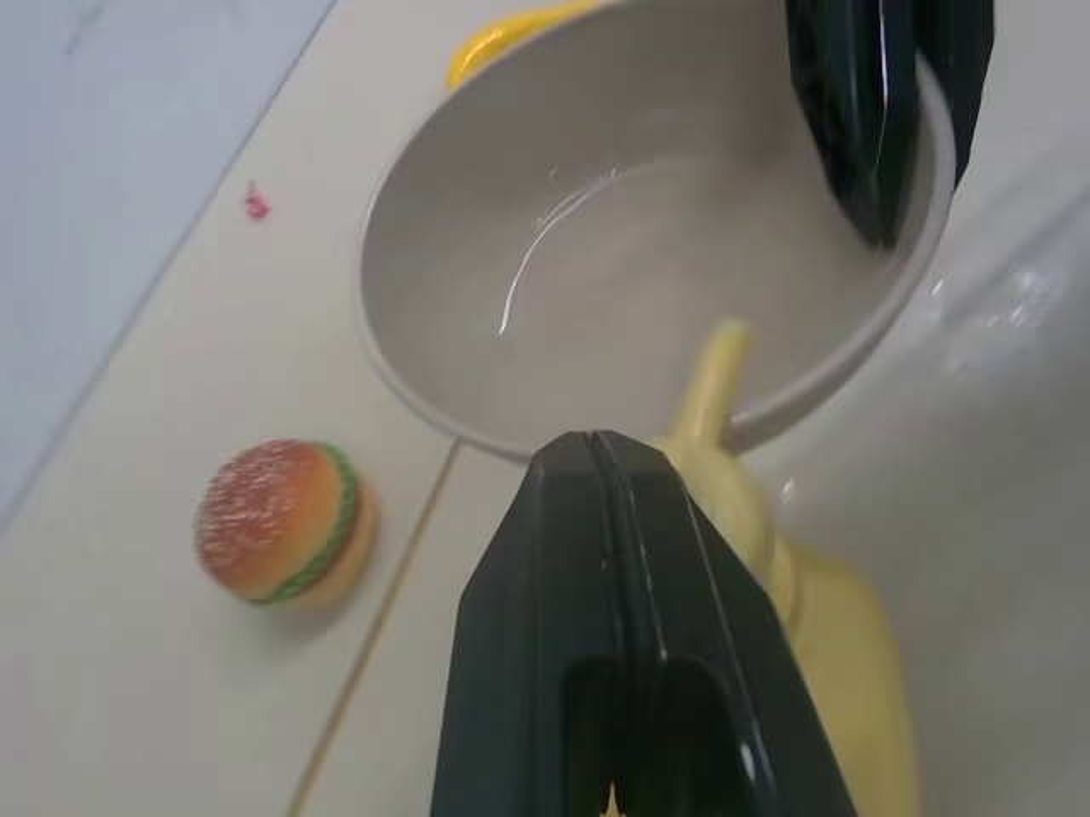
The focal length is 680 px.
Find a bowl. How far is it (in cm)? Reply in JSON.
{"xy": [610, 194], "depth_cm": 20.4}
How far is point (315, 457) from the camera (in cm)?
30.9
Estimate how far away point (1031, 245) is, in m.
0.305
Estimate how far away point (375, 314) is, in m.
0.169
